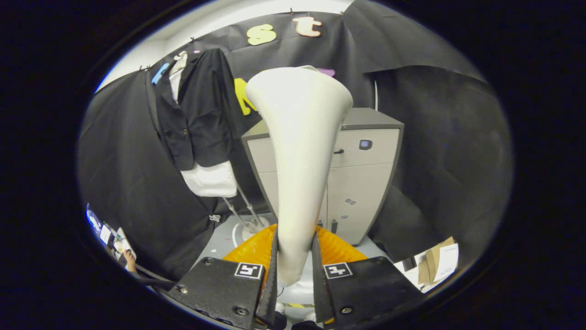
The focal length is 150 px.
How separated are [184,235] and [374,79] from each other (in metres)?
1.42

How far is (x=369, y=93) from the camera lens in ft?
1.71

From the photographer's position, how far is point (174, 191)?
588 millimetres

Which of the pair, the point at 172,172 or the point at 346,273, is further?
the point at 172,172

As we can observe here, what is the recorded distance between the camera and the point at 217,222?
0.82m

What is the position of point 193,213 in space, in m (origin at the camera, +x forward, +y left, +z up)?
(0.710, 0.651, -0.329)

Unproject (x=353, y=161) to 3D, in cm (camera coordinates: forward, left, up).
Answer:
(28.1, -11.2, 1.4)

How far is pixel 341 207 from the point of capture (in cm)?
34.6

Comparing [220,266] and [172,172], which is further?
[172,172]

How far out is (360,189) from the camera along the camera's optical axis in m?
0.32

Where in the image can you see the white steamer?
(298, 137)

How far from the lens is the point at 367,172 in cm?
29.1

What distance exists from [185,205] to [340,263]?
92.4 cm

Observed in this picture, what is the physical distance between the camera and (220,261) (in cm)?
6.1

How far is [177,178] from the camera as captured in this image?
0.61 metres
